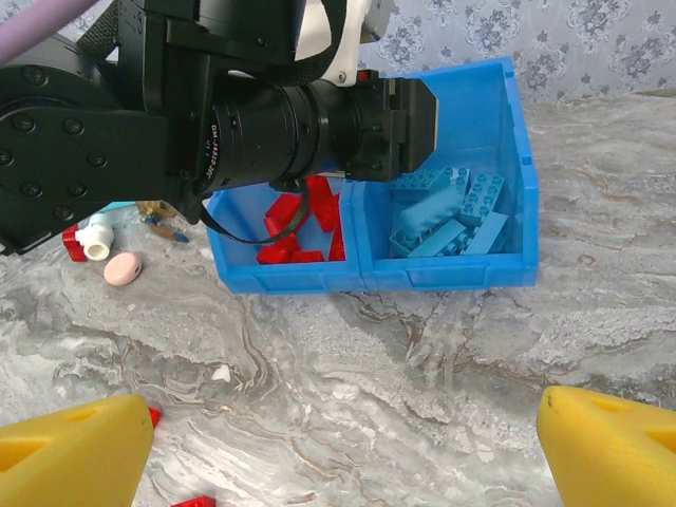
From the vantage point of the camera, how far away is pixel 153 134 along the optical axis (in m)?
0.158

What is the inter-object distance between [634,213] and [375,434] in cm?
33.4

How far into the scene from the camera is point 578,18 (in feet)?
1.590

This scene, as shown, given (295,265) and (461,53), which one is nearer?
(295,265)

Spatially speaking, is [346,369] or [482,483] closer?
[482,483]

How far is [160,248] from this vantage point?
0.574 meters

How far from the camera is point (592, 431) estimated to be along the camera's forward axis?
75mm

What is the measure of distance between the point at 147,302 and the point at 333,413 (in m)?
0.290

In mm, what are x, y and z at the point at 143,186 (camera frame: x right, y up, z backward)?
(-79, 27, -165)

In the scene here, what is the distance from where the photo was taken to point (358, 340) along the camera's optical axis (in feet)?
1.327

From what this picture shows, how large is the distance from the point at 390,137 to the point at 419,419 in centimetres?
23.2

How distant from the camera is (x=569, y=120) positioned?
1.693 ft

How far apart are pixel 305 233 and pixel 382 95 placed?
28.1 cm

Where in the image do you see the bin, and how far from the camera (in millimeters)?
[369,277], 387 millimeters

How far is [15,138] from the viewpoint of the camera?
13.6 centimetres

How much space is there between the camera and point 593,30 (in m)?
0.491

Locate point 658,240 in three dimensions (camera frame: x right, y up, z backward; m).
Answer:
(0.301, 0.013, -0.385)

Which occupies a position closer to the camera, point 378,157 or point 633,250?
point 378,157
